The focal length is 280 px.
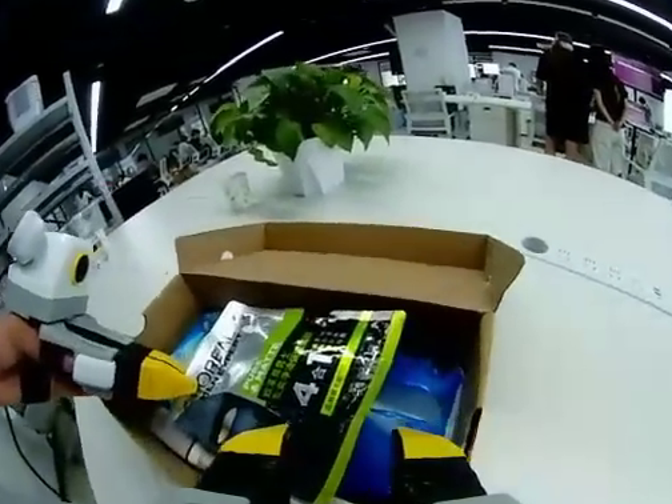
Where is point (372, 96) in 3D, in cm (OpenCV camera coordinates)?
(7.0, -31.5, 50.1)

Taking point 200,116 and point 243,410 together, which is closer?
point 243,410

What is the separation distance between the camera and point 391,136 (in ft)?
3.339

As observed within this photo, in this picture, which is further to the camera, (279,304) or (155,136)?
(155,136)

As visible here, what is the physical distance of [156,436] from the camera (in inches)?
6.81

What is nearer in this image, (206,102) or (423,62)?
(423,62)

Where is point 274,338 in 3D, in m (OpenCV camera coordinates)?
(-0.043, 0.058, 0.182)

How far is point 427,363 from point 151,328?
25.3cm

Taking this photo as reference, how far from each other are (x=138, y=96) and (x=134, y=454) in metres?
6.154

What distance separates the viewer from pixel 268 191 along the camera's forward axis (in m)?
0.727

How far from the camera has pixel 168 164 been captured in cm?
466.5

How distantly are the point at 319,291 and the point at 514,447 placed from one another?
0.186 meters

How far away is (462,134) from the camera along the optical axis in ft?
9.417

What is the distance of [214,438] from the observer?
0.475 ft

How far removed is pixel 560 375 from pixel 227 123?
0.650 m

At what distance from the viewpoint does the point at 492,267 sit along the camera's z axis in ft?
0.703

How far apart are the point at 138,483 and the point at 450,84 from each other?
556.6 centimetres

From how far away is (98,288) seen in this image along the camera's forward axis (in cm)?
56.1

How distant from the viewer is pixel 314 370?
0.496ft

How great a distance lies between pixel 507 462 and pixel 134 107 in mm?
6762

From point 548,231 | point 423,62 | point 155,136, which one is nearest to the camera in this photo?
point 548,231

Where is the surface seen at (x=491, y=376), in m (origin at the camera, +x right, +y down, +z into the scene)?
(0.130, 0.098, 0.191)

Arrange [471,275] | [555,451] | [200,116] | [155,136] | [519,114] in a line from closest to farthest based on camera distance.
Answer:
[555,451], [471,275], [519,114], [155,136], [200,116]
